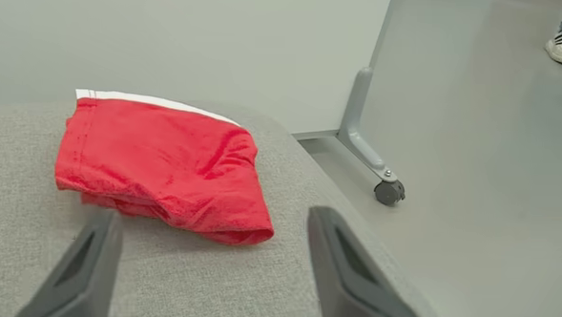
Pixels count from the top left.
Operator: In this picture, how far from the camera is point (243, 77), in m? Round it. Number only.
Robot: 0.94
Operator: please estimate depth for point (342, 88)
Measure in m. Round it. Number only.
Robot: 1.08
Operator: Point (471, 179) is how far from the camera, in m? Round it. Number only.
Robot: 1.40
Operator: Not the pixel distance, the real one: how far is point (471, 179) from point (557, 66), in m? Round it. Number only.
Robot: 1.28
